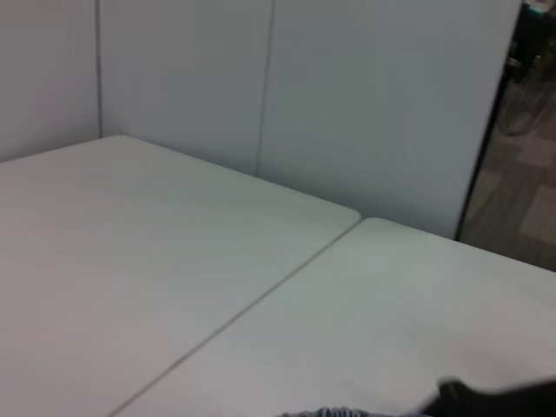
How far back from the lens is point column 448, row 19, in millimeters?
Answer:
Roughly 825 mm
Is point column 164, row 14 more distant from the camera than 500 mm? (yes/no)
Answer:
Yes
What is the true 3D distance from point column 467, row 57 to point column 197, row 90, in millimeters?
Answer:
Roughly 503 mm
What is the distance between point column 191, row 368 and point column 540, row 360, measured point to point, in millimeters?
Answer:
Roughly 383 mm
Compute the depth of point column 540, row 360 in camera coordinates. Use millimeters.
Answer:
Roughly 592 mm
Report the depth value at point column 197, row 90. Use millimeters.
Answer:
Roughly 1054 mm
